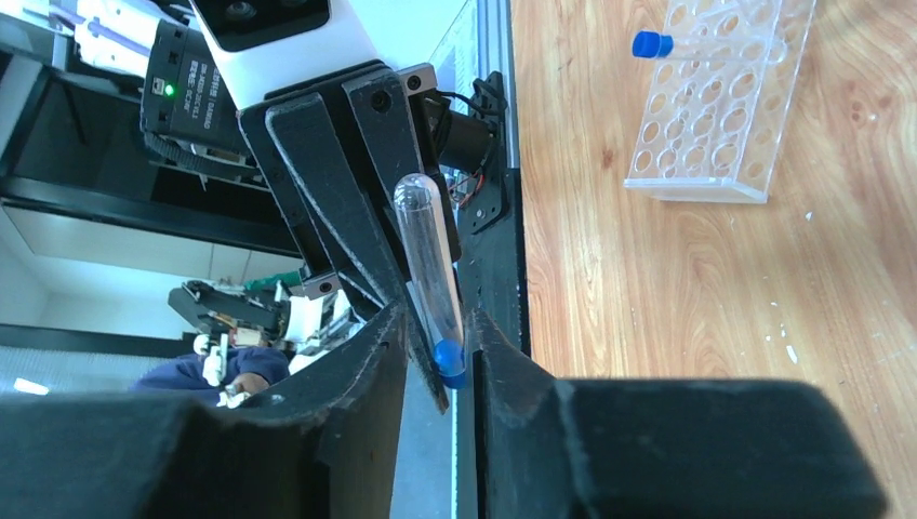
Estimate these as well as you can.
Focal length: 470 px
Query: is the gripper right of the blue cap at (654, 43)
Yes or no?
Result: No
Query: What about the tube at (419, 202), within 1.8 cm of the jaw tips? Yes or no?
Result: No
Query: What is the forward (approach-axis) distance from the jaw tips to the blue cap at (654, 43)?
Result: 15 cm
